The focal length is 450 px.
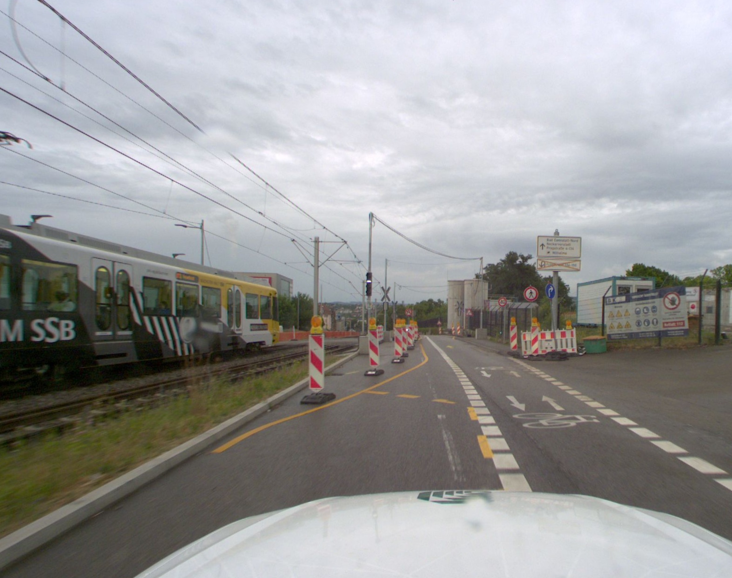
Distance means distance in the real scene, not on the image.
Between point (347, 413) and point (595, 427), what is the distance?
3883 mm

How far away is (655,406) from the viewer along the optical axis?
22.5 ft

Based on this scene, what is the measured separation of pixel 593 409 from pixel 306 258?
2735 cm

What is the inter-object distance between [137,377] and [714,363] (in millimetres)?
16301

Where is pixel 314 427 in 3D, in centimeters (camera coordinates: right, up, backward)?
(-69, -199, -669)

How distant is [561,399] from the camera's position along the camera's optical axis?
7.84m

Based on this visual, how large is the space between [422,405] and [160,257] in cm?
1162

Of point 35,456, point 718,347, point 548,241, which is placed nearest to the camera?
point 35,456

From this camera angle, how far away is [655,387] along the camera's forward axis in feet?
28.1

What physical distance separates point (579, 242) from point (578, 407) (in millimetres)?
12572

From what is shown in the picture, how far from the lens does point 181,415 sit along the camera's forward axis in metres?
7.05

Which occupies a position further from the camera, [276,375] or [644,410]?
[276,375]

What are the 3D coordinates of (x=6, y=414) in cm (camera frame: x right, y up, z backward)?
(-638, -230, -950)

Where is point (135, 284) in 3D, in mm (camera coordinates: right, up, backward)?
(-6389, 90, -14477)

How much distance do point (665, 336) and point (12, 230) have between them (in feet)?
60.7

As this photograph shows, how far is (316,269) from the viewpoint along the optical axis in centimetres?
3246

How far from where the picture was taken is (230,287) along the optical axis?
20549mm

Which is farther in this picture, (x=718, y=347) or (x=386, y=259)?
(x=386, y=259)

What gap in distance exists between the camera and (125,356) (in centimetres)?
1394

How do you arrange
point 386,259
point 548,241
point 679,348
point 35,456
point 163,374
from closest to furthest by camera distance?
point 35,456 < point 679,348 < point 163,374 < point 548,241 < point 386,259

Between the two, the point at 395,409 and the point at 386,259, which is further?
the point at 386,259

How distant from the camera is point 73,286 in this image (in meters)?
12.6

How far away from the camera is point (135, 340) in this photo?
1437 cm
